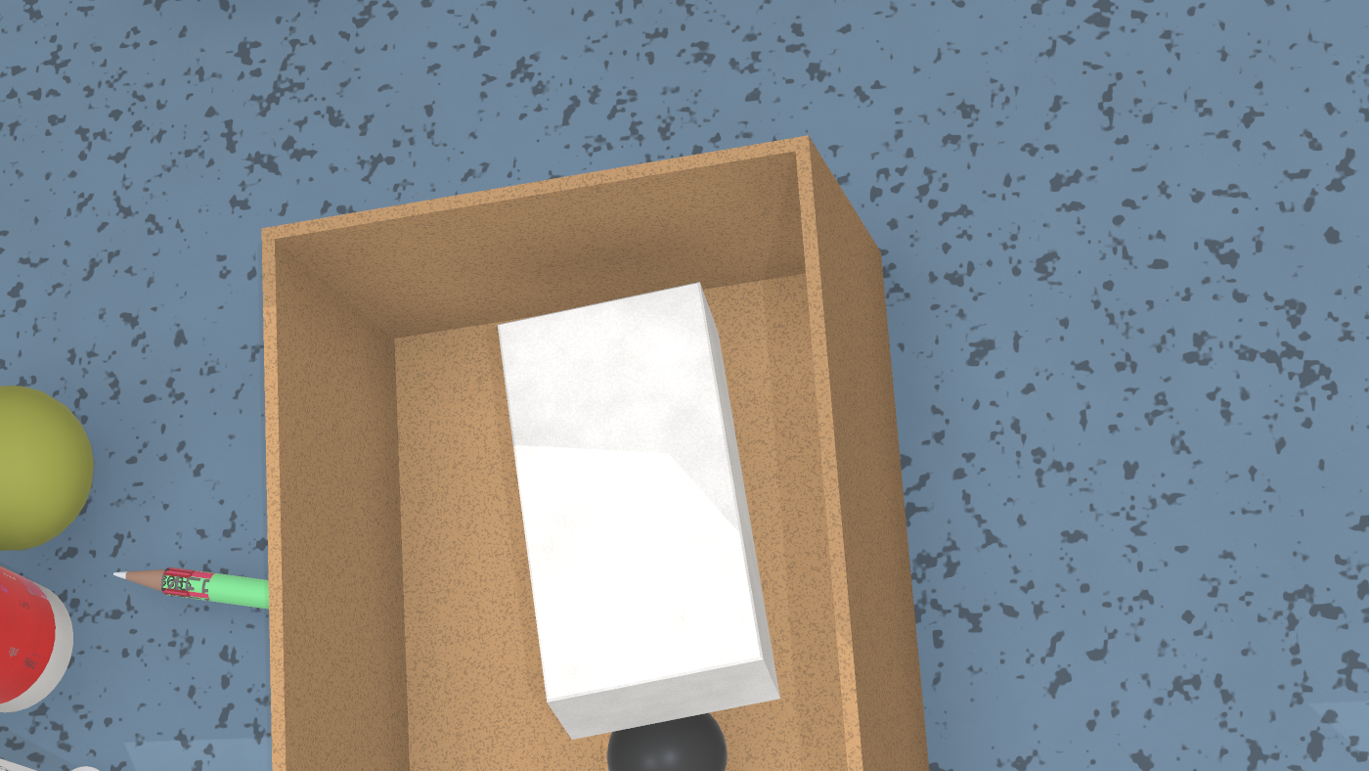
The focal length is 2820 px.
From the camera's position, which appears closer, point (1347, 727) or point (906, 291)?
point (1347, 727)

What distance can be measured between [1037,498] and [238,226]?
349 mm

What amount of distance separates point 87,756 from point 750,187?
350 mm

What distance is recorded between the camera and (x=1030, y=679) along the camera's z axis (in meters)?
1.001

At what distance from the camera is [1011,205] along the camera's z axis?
1055mm

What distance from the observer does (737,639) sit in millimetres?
949

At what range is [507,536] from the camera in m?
1.068

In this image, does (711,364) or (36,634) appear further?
(36,634)

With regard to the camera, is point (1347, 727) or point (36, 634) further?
point (36, 634)

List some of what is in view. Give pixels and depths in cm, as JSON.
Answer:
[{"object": "box", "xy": [635, 514], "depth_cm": 97.5}]

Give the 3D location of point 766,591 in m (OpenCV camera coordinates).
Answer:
(0.030, 0.076, 1.034)

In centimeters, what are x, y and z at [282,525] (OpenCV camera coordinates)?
(-13.8, 4.8, 96.6)

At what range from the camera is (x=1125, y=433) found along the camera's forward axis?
101.8cm

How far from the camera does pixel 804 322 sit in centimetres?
106.0

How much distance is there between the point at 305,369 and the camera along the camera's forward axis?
3.308 ft

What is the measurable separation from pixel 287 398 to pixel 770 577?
0.621ft

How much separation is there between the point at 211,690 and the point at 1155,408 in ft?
1.232

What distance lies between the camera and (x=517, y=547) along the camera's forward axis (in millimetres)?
1066
